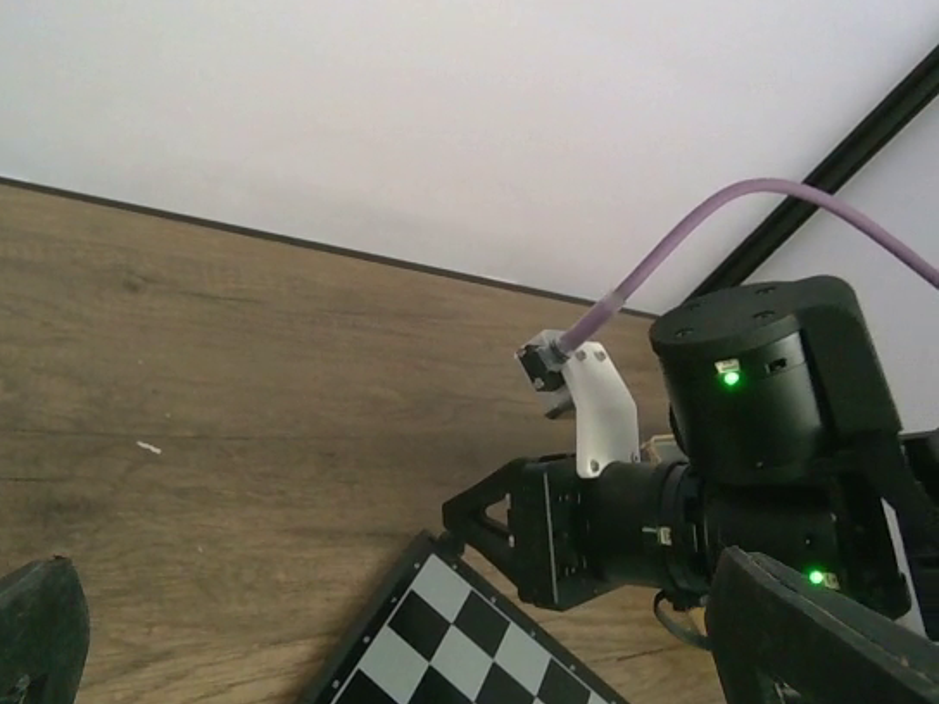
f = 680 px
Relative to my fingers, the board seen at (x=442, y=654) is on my right.
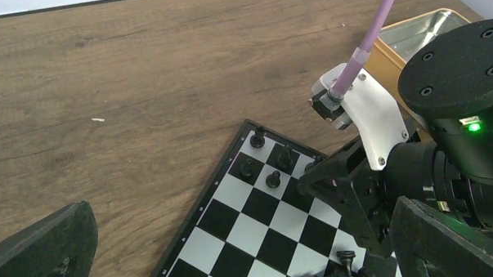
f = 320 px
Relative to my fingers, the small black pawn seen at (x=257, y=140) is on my right.
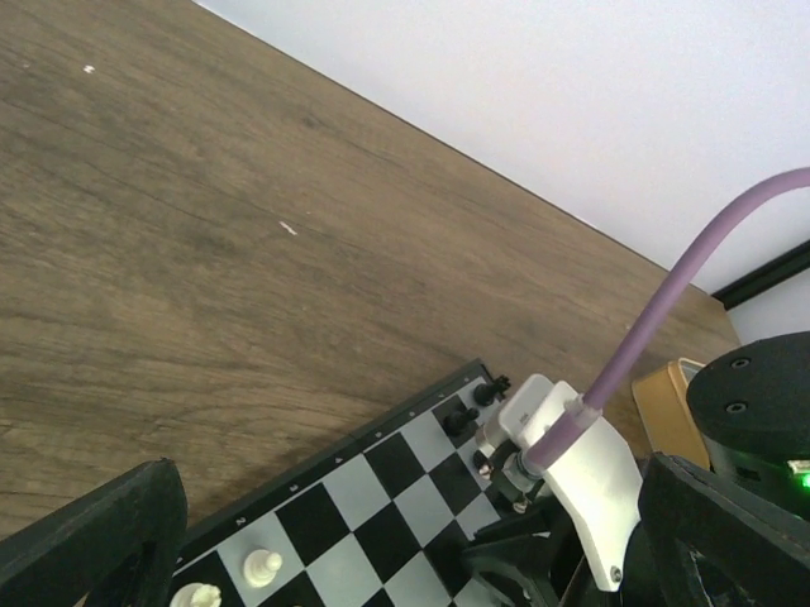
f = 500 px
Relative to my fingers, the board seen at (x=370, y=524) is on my left.
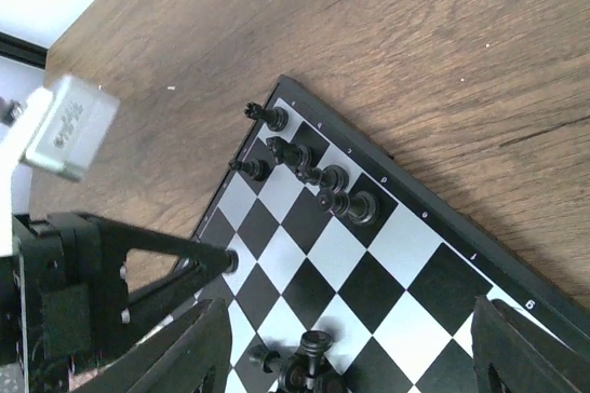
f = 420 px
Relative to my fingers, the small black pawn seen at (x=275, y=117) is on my left.
